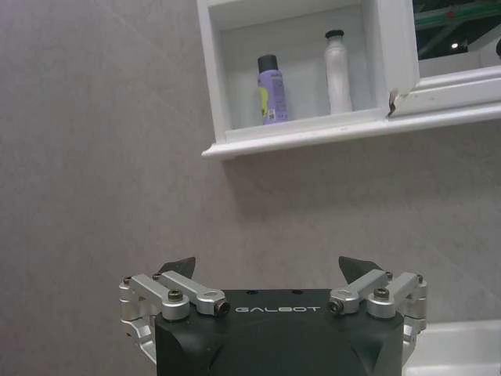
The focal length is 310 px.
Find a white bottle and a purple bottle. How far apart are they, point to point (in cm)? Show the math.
White bottle: pixel (337, 55), depth ≈ 53.7 cm
Purple bottle: pixel (270, 81), depth ≈ 51.7 cm
Difference across the image ≈ 13.1 cm
Depth difference = 53.7 − 51.7 = 2.0 cm
Straight-line distance = √(difference across the image² + depth difference²) = √(13.1² + 2.0²) = 13.3 cm
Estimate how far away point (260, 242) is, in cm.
60.4
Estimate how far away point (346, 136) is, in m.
0.47
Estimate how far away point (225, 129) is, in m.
0.51
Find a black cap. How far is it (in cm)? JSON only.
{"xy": [267, 63], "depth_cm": 52.1}
